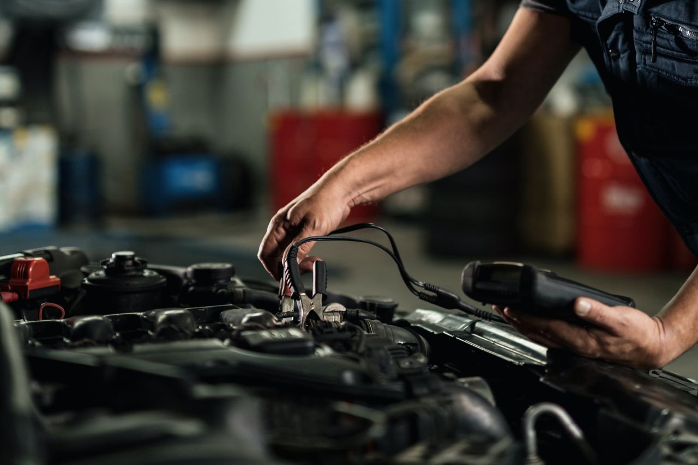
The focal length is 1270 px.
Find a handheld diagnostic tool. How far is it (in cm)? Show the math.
Pixel: (530, 289)
Opposite edges: (461, 278), (633, 306)
Size in the image = sqrt((633 - 461)^2 + (306 - 278)^2) = 174 px
Actual size ≈ 22.1 cm
Depth = focal length * actual size / size in the image = 1270 * 22.1 / 174 = 161.3 cm
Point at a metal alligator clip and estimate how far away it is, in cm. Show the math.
Pixel: (317, 295)
Opposite edges: (304, 327), (323, 261)
Size in the image = sqrt((323 - 304)^2 + (327 - 261)^2) = 69 px
Actual size ≈ 9.5 cm
Depth = focal length * actual size / size in the image = 1270 * 9.5 / 69 = 174.9 cm
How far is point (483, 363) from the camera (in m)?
1.78
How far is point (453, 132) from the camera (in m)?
2.17
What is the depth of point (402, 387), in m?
1.49
